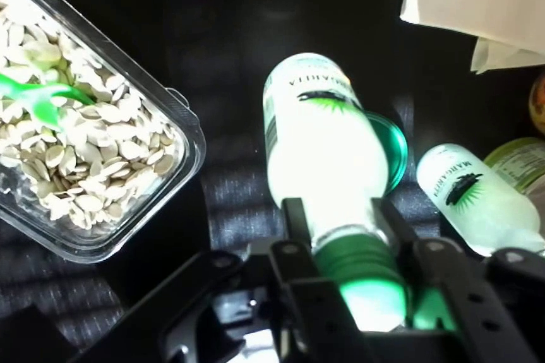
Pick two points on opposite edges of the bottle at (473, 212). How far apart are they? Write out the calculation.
True size ≈ 4.7 cm
Edge pixels: (454, 229), (508, 184)
Size in pixels = √((508 − 454)² + (229 − 184)²) = 70 px
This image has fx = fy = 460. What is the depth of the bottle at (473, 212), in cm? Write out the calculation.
Distance = focal length × true size ÷ size in pixels = 460 × 4.7 ÷ 70 = 30.9 cm
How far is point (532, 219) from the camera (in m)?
0.291
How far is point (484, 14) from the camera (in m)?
0.335
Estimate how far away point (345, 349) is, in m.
0.081
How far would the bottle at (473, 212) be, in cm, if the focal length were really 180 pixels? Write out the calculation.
Distance = focal length × true size ÷ size in pixels = 180 × 4.7 ÷ 70 = 12.1 cm
